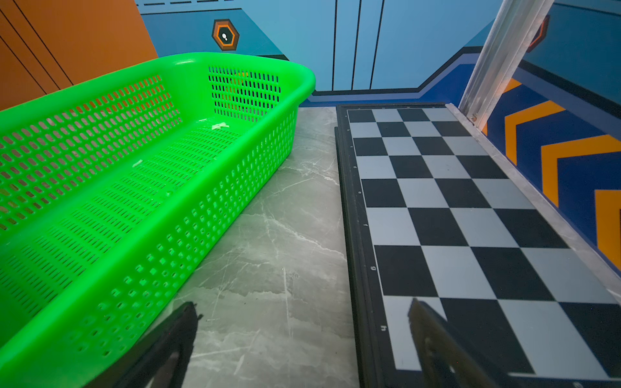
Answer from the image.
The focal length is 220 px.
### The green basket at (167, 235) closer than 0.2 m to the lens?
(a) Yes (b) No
a

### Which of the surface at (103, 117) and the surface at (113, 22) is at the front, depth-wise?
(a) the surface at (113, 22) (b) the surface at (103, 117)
b

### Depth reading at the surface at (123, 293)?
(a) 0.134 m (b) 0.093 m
a

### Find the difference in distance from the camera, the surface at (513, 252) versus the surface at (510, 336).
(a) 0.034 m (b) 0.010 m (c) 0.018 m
a

